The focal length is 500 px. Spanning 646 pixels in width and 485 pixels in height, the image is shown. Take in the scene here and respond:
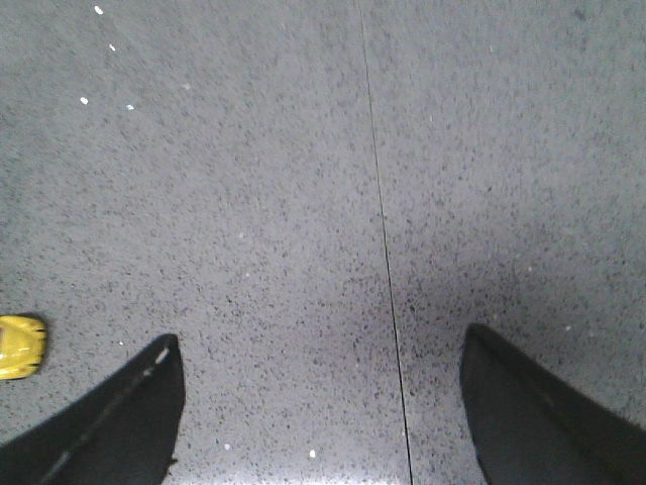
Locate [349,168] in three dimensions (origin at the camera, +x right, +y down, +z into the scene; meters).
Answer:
(0.024, -0.049, 0.388)

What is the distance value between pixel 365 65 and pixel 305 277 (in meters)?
0.185

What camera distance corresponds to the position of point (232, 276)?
0.376m

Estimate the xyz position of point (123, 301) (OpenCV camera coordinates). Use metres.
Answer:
(-0.151, 0.054, 0.385)

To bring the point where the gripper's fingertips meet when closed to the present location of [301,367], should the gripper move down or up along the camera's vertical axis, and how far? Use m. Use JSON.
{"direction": "down", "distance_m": 0.063}

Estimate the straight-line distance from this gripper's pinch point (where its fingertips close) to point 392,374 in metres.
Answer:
0.233

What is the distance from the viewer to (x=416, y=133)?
38.7cm

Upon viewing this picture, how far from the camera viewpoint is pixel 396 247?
0.362m

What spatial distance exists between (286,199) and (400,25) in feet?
0.582

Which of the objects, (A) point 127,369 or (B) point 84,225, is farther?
(B) point 84,225

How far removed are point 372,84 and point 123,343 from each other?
0.921 ft

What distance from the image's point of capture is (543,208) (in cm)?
35.3

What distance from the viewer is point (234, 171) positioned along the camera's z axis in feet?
1.326

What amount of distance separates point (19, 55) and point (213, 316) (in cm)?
33.2

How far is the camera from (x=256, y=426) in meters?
0.340

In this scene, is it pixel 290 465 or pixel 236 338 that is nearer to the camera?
pixel 290 465

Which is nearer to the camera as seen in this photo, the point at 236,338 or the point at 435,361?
the point at 435,361

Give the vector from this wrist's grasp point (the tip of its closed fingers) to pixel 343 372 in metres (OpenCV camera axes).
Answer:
(0.013, 0.065, 0.225)

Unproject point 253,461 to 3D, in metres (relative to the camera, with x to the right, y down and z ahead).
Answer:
(-0.044, 0.153, 0.334)

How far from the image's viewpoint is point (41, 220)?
0.420m

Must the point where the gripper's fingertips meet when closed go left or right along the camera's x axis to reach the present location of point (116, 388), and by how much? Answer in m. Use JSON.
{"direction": "left", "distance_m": 0.039}

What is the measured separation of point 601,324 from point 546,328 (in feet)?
0.110

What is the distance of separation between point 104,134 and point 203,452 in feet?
0.902

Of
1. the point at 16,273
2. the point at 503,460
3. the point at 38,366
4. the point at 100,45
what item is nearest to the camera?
the point at 503,460

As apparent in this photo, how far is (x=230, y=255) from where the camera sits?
382 millimetres

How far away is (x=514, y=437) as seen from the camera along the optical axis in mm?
89

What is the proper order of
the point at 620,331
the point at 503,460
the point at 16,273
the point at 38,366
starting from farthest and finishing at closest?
the point at 16,273 → the point at 38,366 → the point at 620,331 → the point at 503,460
